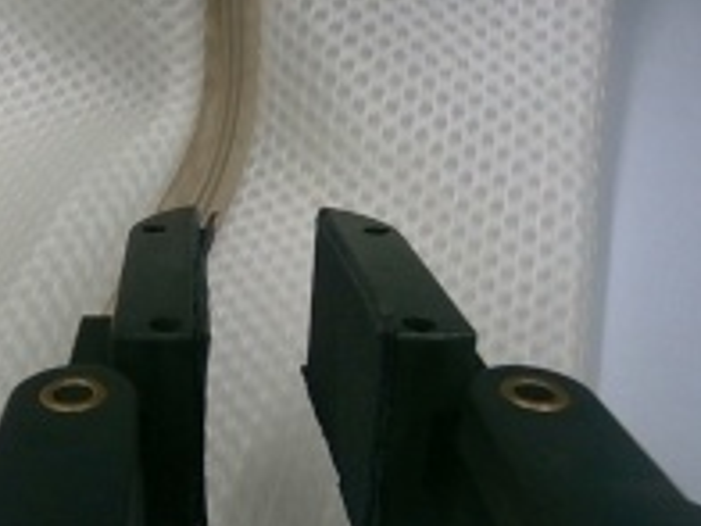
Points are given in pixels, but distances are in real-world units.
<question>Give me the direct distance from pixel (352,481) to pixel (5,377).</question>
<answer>roughly 76 millimetres</answer>
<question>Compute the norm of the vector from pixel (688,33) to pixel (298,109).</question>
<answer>About 109 millimetres apart.</answer>
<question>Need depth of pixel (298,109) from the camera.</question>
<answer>Its depth is about 165 millimetres.</answer>
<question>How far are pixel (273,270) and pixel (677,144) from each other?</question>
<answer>Best guess: 102 millimetres.</answer>
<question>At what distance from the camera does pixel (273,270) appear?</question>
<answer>I'd estimate 154 millimetres.</answer>
